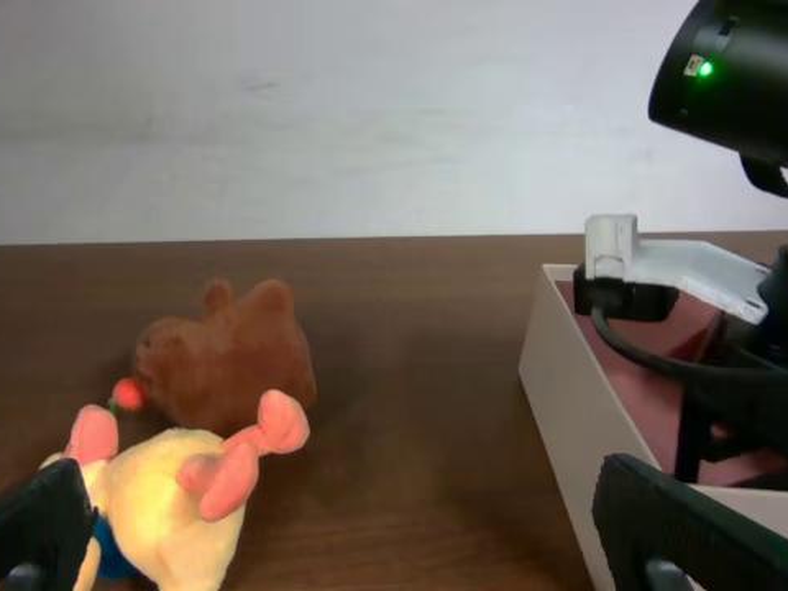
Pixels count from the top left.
The separation between the fingertips and the brown plush at 217,360 measures 24.1 cm.
